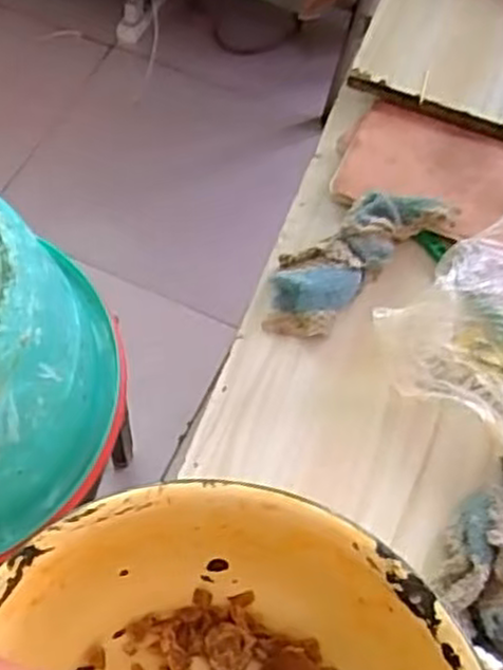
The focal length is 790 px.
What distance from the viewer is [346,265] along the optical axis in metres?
0.757

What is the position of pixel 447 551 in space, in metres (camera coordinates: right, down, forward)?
(0.152, 0.173, 0.637)

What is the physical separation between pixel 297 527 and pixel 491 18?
0.666 meters

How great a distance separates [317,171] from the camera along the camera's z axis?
846mm

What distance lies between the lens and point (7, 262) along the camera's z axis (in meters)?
0.670

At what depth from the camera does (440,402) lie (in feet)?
2.337

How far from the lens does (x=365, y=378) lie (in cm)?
71.8

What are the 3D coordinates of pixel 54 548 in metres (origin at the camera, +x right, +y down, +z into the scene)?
(-0.129, 0.141, 0.494)

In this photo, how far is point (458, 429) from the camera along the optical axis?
0.705 meters

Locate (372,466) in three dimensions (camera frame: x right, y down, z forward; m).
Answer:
(0.102, 0.116, 0.697)

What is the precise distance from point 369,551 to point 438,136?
1.602 feet

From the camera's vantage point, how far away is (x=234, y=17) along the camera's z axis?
196.1cm

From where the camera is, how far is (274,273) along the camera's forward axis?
773mm

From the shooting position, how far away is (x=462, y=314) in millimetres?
708
